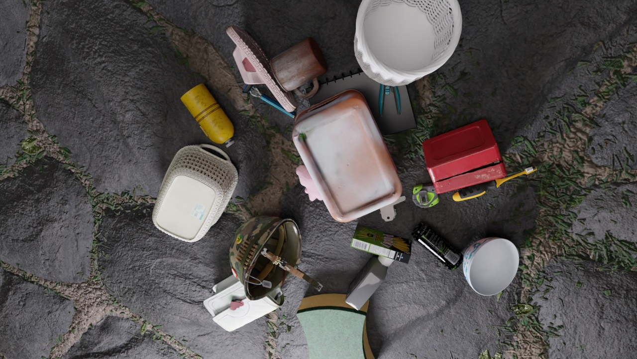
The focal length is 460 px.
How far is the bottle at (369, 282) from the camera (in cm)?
120.3
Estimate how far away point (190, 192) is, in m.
1.135
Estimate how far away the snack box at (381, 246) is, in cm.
116.4
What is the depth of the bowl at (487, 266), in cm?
111.0
